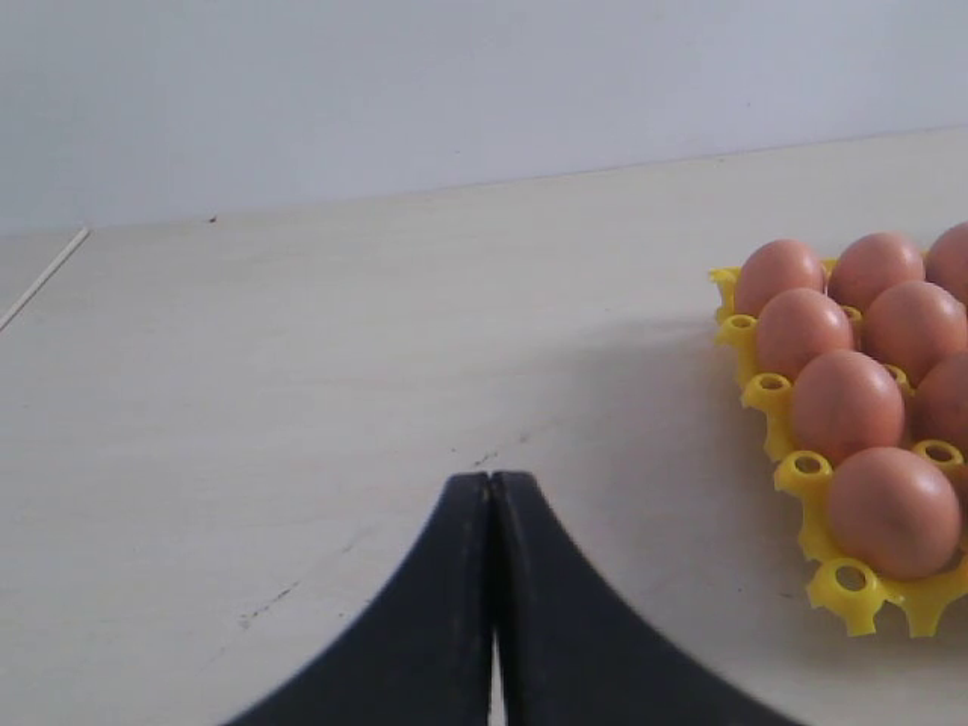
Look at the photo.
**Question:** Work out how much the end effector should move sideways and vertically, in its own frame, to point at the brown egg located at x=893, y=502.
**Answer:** 135 mm to the right, then 70 mm down

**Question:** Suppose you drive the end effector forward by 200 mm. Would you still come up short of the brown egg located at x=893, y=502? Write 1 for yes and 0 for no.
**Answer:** 0

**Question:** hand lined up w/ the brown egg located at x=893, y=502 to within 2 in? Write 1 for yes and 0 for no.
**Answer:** 0

